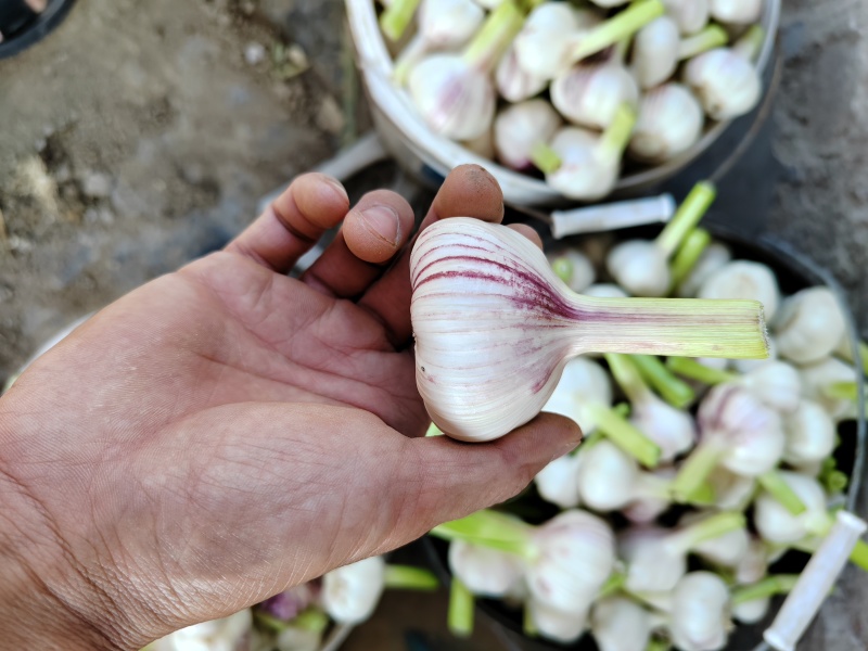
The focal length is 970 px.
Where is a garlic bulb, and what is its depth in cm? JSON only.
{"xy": [534, 328], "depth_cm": 33.1}
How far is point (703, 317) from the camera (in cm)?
33.1
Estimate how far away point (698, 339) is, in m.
0.331
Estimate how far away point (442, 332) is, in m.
0.323
